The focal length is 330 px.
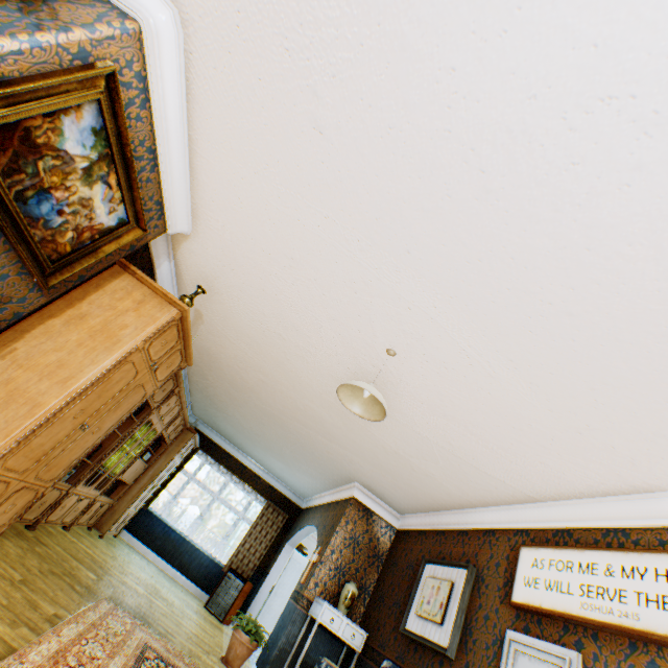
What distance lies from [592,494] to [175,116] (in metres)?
4.96

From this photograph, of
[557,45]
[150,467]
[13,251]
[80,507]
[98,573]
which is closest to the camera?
[557,45]

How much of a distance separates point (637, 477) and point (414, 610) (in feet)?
10.9

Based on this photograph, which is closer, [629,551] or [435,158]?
[435,158]

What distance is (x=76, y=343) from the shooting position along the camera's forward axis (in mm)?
3090

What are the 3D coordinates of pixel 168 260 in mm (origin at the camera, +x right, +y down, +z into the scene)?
(-2132, -948, 4305)

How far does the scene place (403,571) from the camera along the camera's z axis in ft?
17.5

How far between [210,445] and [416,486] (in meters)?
6.84

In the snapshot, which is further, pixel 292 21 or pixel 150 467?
pixel 150 467

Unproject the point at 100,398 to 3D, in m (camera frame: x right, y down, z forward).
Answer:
(-2.30, 0.63, 3.30)

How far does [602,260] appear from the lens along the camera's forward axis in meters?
1.85

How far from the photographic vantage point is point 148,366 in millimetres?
3766

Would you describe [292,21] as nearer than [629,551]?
Yes

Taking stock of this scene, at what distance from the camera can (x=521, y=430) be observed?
3.10 metres

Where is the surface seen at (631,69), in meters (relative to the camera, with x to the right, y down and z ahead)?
(1.21, -1.07, 1.35)

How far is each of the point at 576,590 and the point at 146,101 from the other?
5197 mm

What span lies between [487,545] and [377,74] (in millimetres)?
4954

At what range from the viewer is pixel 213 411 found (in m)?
8.52

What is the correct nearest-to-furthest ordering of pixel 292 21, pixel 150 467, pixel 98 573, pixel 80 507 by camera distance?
pixel 292 21 → pixel 98 573 → pixel 80 507 → pixel 150 467

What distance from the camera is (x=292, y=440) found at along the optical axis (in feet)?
22.3

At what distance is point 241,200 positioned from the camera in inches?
118

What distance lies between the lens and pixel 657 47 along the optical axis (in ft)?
4.22

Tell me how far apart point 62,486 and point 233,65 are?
5269mm
